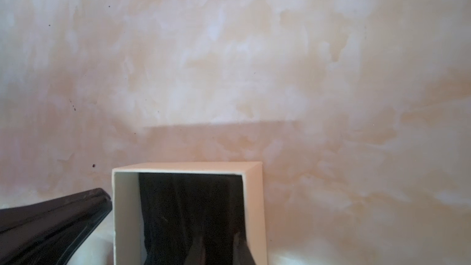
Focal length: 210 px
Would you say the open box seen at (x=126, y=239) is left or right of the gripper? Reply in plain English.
With respect to the fingers, the open box seen at (x=126, y=239) is located on the left.
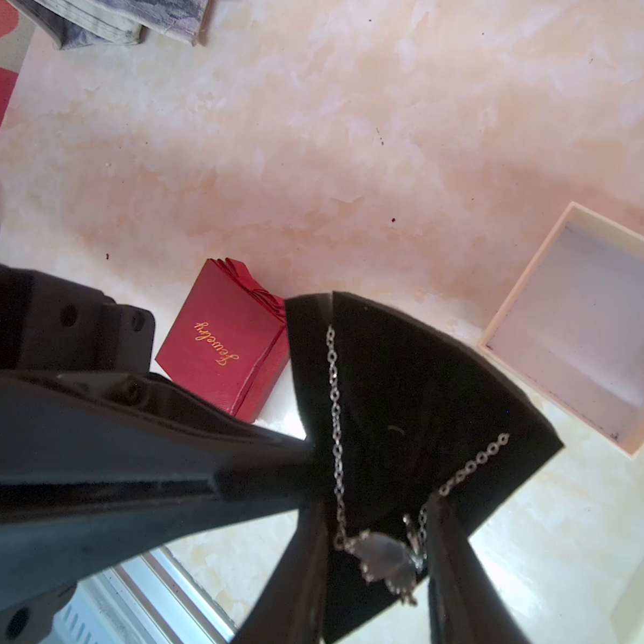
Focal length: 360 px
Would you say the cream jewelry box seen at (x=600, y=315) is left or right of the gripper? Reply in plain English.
With respect to the fingers, the cream jewelry box seen at (x=600, y=315) is located on the right.
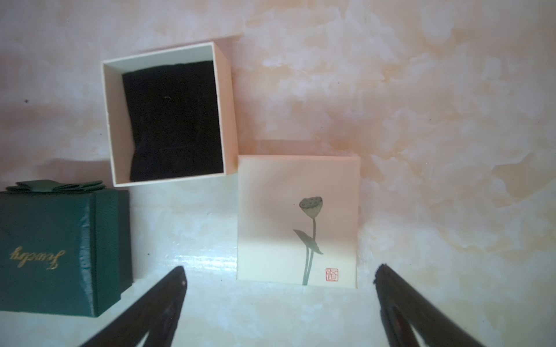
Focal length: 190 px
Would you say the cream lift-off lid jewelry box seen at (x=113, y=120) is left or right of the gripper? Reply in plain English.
With respect to the fingers, the cream lift-off lid jewelry box seen at (x=113, y=120) is located on the left.
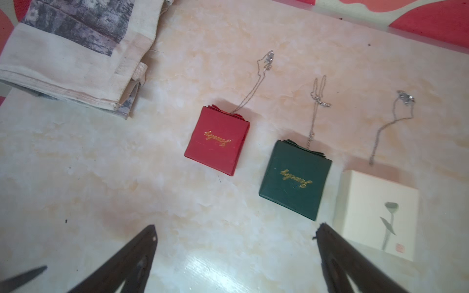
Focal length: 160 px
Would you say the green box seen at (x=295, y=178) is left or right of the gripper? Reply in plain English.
With respect to the fingers, the green box is located on the right.
